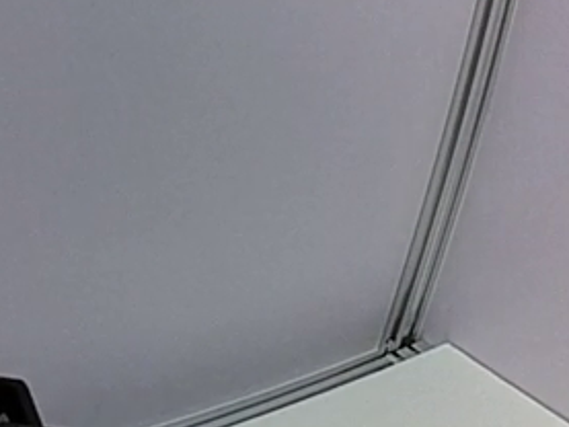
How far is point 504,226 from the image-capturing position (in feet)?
2.458

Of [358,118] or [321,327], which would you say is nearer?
[358,118]

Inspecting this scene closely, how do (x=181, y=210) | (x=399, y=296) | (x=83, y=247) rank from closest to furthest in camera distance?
(x=83, y=247)
(x=181, y=210)
(x=399, y=296)

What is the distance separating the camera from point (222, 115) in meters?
0.558

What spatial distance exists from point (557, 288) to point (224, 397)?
0.367 m

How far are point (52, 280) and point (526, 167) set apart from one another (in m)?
0.487

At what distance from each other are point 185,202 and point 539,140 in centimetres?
37.7

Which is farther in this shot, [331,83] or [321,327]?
[321,327]

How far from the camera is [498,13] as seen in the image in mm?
699

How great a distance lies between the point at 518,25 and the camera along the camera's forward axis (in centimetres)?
69.7

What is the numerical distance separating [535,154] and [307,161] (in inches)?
9.91

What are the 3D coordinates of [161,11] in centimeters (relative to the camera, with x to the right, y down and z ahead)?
(-8.8, -14.4, 48.1)

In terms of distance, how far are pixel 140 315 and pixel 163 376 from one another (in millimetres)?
84

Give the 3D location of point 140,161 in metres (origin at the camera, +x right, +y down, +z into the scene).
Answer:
(-0.110, -0.039, 0.527)

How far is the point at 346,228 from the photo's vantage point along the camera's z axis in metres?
0.722

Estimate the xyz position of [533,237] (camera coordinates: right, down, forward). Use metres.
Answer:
(0.266, 0.029, 0.721)

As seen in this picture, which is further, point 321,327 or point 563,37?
point 321,327

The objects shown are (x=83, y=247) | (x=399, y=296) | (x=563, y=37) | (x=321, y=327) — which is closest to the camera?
(x=83, y=247)

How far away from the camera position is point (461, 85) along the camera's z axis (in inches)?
28.93

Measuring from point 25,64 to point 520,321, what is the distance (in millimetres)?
577

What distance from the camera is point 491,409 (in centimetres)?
71.3

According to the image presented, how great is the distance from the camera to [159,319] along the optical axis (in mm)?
612

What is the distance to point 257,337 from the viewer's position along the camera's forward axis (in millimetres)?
709
